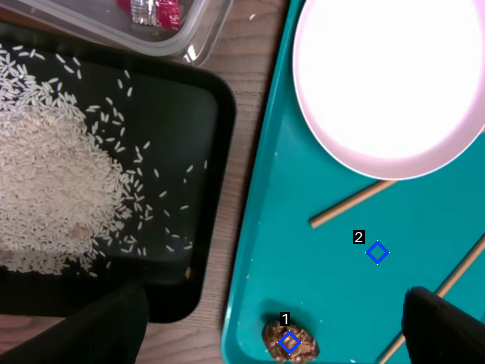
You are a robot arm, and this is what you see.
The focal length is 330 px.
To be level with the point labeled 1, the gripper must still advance thirteen centimetres.
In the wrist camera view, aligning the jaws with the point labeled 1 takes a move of one centimetre right and eighteen centimetres down.
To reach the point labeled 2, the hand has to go right.
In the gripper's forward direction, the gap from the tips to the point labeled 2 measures eighteen centimetres.
